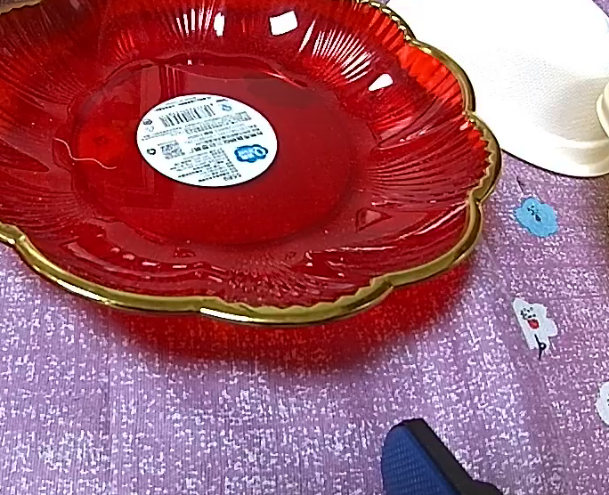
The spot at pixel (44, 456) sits ten centimetres from the camera.
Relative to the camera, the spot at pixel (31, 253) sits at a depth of ten centimetres.
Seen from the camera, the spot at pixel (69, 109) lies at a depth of sixteen centimetres.
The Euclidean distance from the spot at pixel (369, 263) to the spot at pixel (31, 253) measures seven centimetres.
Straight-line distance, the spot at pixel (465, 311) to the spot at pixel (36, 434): eleven centimetres.
